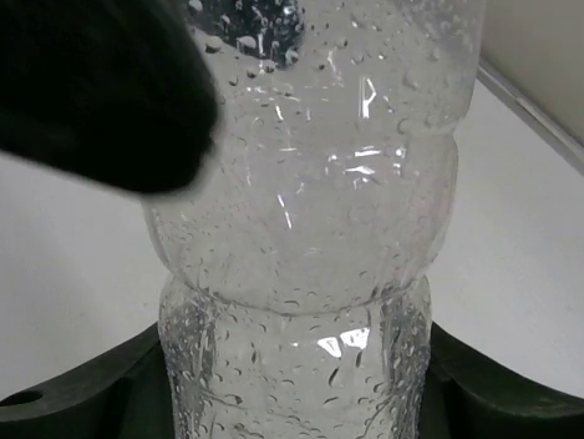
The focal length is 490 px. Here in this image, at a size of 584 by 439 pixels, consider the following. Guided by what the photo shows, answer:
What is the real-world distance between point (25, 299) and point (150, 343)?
1.402 feet

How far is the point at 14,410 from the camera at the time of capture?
0.225ft

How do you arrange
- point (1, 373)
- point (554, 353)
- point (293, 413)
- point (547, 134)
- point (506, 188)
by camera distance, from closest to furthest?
point (293, 413) → point (1, 373) → point (554, 353) → point (506, 188) → point (547, 134)

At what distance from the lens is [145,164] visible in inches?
1.98

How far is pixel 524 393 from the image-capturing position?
2.79 inches

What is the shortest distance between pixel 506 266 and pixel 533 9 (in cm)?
30.5

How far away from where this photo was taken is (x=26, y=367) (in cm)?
44.2

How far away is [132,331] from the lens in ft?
1.513

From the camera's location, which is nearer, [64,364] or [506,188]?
[64,364]

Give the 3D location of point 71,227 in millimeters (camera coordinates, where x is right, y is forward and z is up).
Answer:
(-219, 500, -8)

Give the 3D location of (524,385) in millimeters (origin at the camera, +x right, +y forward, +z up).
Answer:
(38, 77, -27)

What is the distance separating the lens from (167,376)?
102 millimetres

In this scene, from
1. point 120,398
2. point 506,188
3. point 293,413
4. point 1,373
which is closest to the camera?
point 120,398

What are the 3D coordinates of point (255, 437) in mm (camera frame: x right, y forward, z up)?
(-8, 104, -47)

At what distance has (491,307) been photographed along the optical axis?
0.494m

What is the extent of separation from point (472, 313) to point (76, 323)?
1.263 feet

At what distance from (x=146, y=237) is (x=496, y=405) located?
0.471m

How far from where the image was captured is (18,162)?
1.727ft

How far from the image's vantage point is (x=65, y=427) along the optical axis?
62 millimetres

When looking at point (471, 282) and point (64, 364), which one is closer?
point (64, 364)

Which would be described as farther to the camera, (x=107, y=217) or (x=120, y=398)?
(x=107, y=217)

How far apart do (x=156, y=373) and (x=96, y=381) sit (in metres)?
0.013
